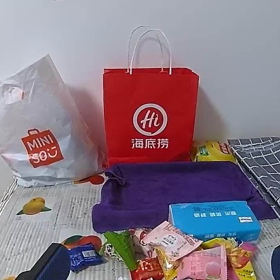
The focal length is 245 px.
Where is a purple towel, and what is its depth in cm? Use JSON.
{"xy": [171, 189], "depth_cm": 59.2}
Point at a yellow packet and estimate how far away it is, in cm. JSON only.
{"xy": [211, 151], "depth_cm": 70.0}
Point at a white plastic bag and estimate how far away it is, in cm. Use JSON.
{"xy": [39, 135], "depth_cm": 50.5}
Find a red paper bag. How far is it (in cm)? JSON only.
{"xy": [149, 116], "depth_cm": 58.4}
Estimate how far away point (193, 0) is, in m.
0.53
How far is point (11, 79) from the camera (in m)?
0.39
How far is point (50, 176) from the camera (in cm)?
56.8
